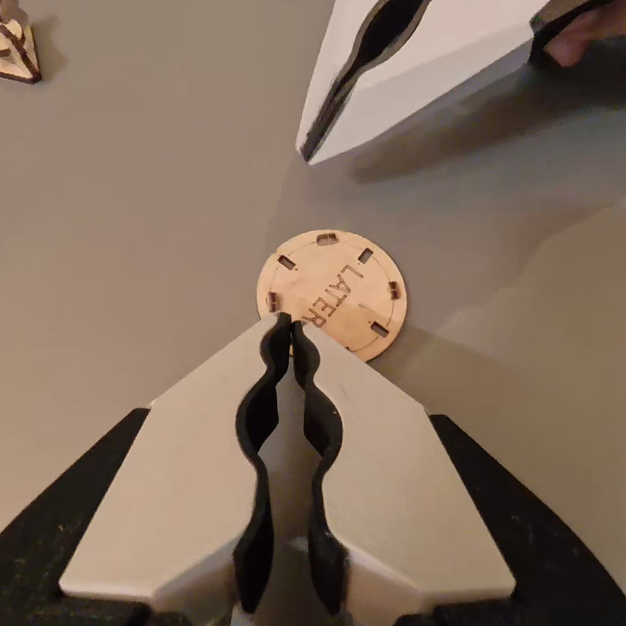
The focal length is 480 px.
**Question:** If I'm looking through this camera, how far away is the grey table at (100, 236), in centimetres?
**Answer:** 17.4 centimetres

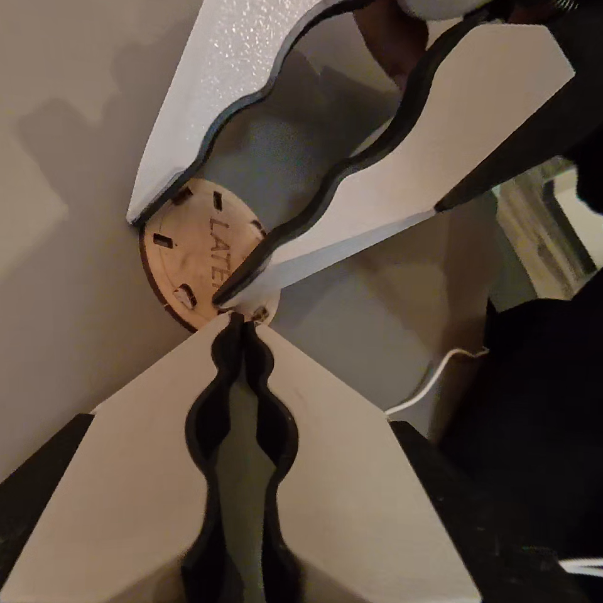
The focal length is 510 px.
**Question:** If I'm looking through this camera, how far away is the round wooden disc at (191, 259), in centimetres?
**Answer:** 15.2 centimetres

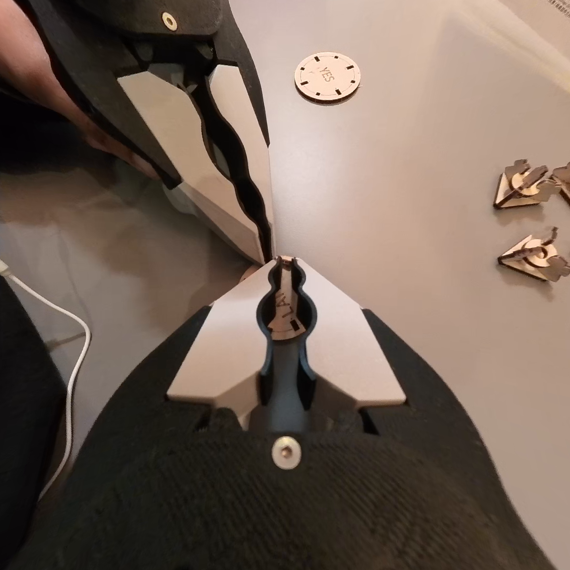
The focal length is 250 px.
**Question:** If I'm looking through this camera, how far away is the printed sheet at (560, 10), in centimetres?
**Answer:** 17.9 centimetres

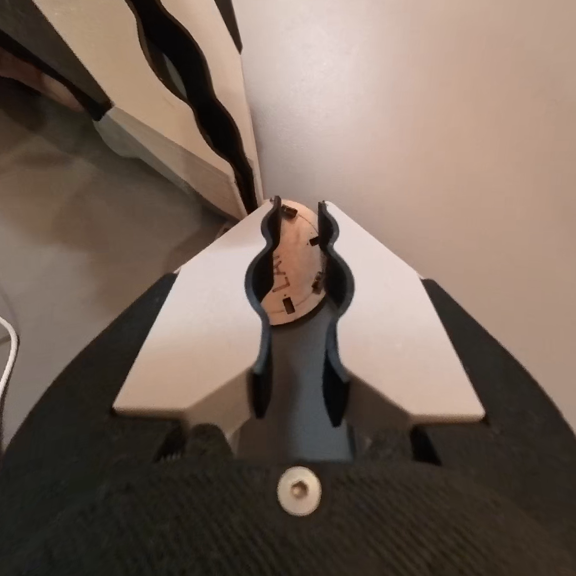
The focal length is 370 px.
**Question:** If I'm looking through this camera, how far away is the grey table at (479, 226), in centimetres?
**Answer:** 14.3 centimetres

